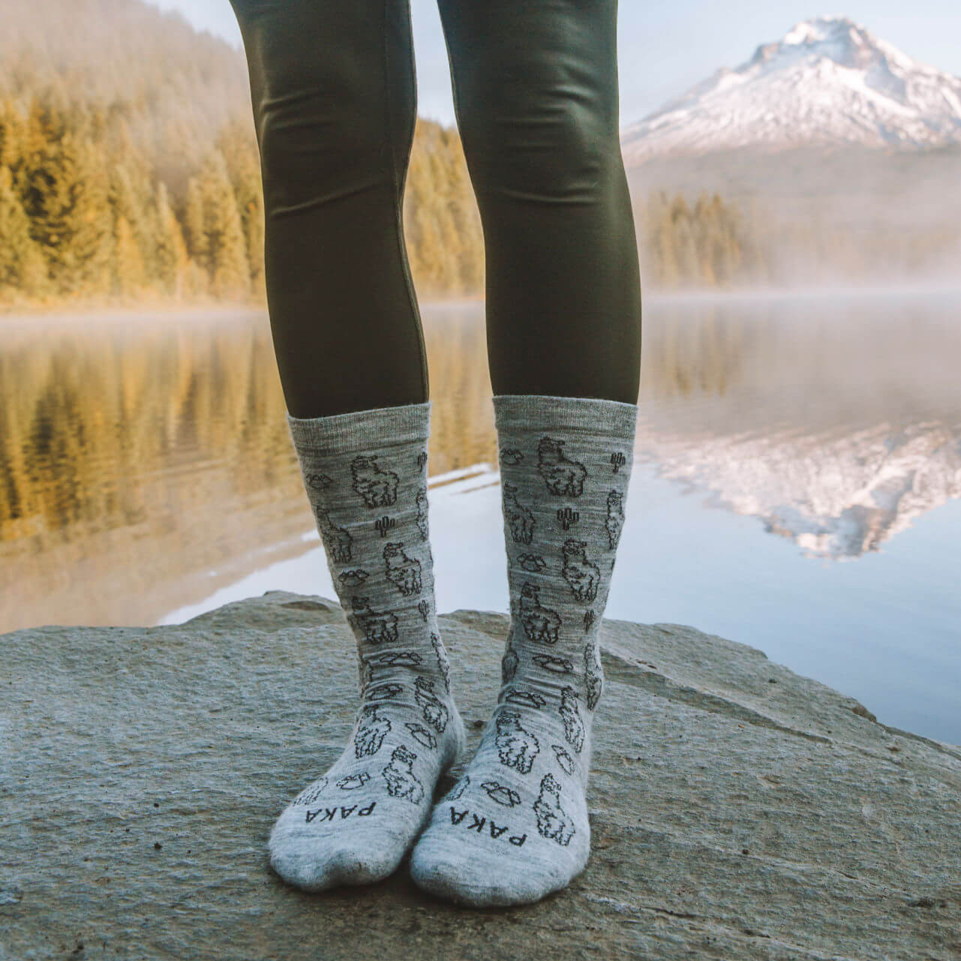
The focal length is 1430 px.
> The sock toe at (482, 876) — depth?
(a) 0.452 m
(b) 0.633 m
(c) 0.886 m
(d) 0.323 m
(c)
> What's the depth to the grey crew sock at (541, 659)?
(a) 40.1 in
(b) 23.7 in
(a)
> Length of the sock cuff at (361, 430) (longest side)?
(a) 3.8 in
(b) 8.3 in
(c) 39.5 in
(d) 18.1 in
(a)
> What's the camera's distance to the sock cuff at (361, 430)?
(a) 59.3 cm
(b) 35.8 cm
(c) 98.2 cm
(c)
